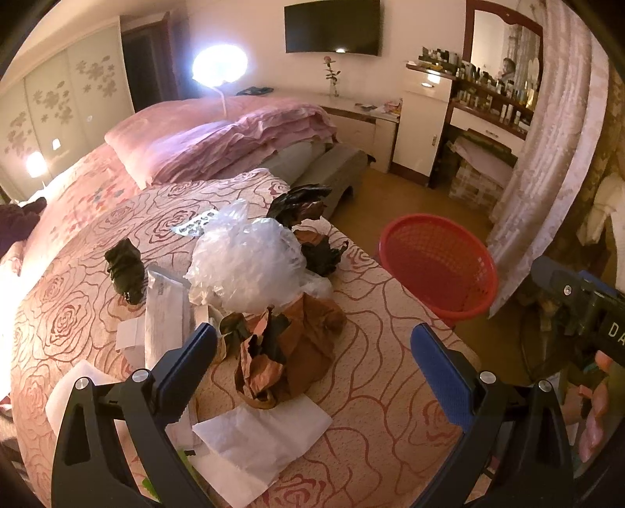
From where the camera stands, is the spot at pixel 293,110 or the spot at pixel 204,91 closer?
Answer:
Of the two, the spot at pixel 293,110 and the spot at pixel 204,91, the one nearest the camera is the spot at pixel 293,110.
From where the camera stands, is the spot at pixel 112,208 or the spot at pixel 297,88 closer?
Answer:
Of the two, the spot at pixel 112,208 and the spot at pixel 297,88, the one nearest the camera is the spot at pixel 112,208.
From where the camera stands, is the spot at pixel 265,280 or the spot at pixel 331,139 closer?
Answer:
Of the two, the spot at pixel 265,280 and the spot at pixel 331,139, the one nearest the camera is the spot at pixel 265,280.
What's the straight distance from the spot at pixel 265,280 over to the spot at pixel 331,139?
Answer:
Measured point to point, the spot at pixel 265,280 and the spot at pixel 331,139 are 111.5cm apart.
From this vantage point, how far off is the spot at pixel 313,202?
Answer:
The spot at pixel 313,202 lies at roughly 23.1cm from the camera.
